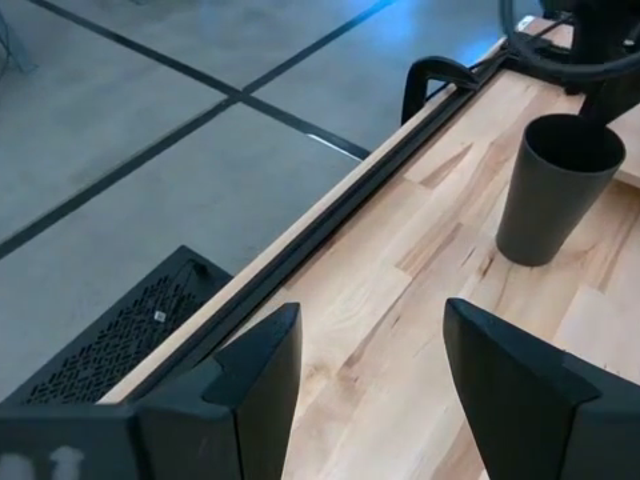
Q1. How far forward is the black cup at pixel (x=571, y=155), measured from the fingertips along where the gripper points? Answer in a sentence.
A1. The remaining forward travel before the fingers are even with the black cup is 29.5 cm.

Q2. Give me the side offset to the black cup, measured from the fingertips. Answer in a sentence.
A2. The left/right gap between the gripper fingers and the black cup measures 20.5 cm to the right.

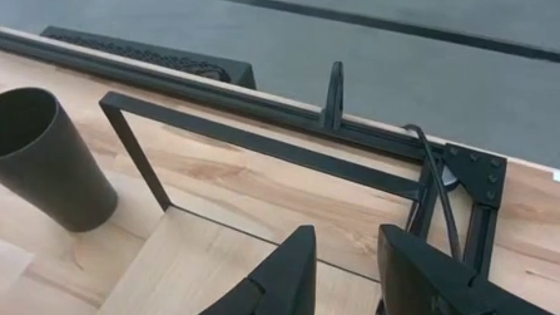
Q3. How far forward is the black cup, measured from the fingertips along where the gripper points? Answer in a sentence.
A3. The remaining forward travel before the fingers are even with the black cup is 20.1 cm.

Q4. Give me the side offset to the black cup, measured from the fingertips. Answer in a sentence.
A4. The left/right gap between the gripper fingers and the black cup measures 22.0 cm to the left.

